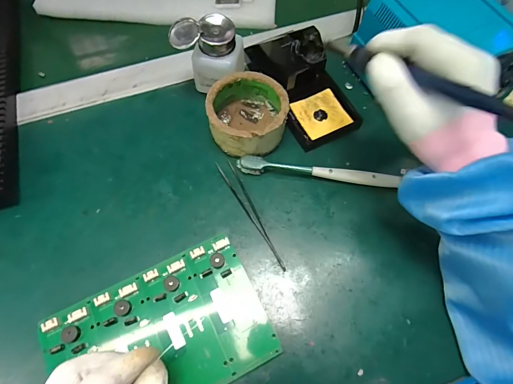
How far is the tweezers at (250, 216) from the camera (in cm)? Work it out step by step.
Opposite edges: (220, 167), (282, 270)
Real size across the line of sight ≈ 12.4 cm
Size in the image = √((282 − 220)² + (270 − 167)²) = 120 px
Focal length ≈ 330 px
Distance = focal length × real size ÷ size in the image = 330 × 12.4 ÷ 120 = 34.1 cm
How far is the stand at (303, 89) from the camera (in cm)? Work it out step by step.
Opposite edges: (277, 37), (329, 141)
Real size across the line of sight ≈ 13.2 cm
Size in the image = √((329 − 277)² + (141 − 37)²) = 116 px
Distance = focal length × real size ÷ size in the image = 330 × 13.2 ÷ 116 = 37.6 cm
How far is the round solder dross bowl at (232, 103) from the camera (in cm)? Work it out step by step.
Opposite edges: (247, 71), (247, 155)
Real size across the line of sight ≈ 9.2 cm
Size in the image = 155 − 71 = 84 px
Distance = focal length × real size ÷ size in the image = 330 × 9.2 ÷ 84 = 36.1 cm
